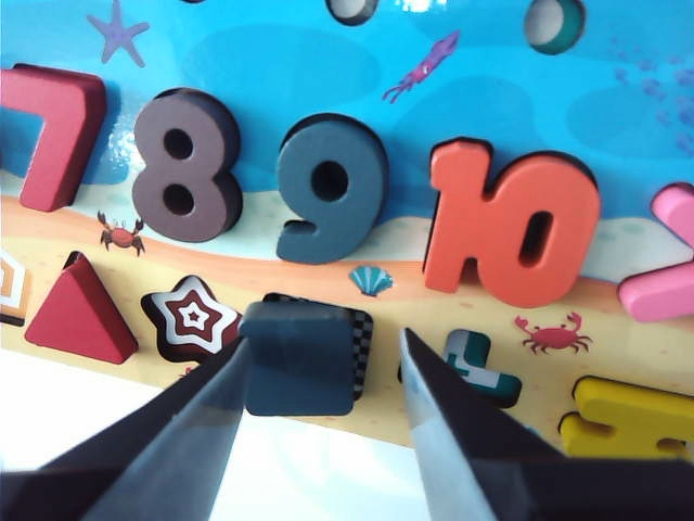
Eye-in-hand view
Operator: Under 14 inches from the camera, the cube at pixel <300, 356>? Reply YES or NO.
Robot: YES
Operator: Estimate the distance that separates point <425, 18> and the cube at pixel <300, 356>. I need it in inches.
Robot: 3.6
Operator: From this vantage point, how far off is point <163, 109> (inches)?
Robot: 4.9
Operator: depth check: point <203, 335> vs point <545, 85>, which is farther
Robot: point <203, 335>
